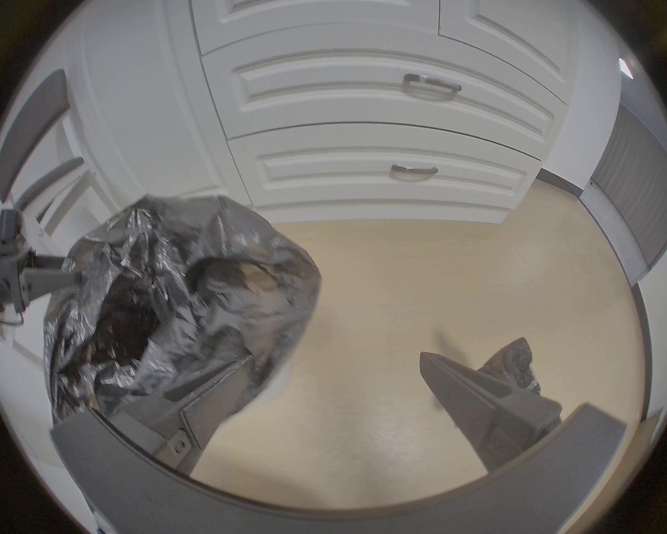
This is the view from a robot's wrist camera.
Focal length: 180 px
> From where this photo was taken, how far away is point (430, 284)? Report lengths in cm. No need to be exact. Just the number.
38
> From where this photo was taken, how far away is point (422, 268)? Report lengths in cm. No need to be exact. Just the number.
41
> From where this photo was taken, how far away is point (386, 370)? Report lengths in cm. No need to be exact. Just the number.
30
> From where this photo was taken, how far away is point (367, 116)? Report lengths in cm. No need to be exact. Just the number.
27
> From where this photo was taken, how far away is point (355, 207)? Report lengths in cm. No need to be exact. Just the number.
46
